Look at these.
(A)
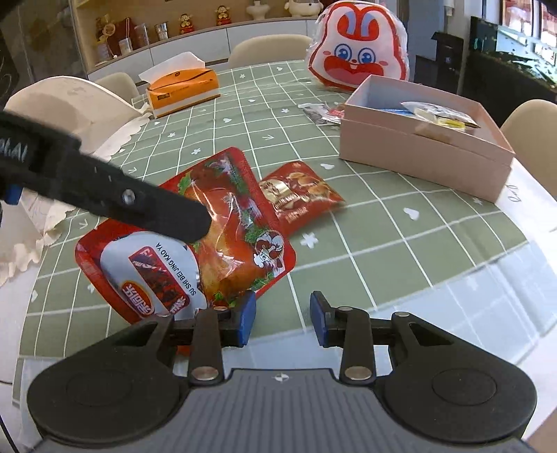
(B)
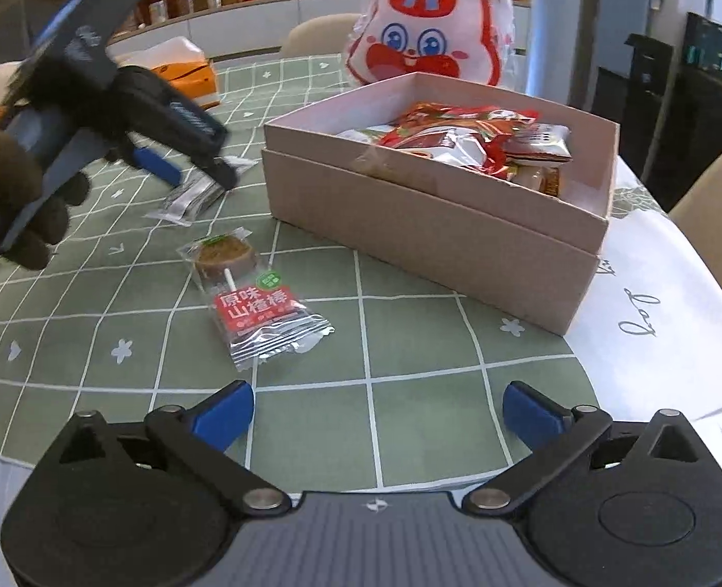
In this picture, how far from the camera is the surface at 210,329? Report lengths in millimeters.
180 mm

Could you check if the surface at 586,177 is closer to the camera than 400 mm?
yes

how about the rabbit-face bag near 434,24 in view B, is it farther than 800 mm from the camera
no

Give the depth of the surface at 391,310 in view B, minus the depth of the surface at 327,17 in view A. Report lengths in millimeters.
-199 mm

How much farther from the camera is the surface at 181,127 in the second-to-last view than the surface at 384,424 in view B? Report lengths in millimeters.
265 mm

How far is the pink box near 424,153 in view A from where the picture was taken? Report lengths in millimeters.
232 mm

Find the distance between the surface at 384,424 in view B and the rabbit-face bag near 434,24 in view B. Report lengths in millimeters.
419 mm

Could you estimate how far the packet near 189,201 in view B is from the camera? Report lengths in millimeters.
275 mm

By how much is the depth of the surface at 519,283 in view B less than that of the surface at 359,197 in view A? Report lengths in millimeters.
65 mm

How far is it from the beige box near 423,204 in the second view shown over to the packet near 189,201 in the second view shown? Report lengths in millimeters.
193 mm

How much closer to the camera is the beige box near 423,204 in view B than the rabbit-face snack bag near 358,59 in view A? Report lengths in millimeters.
230 mm

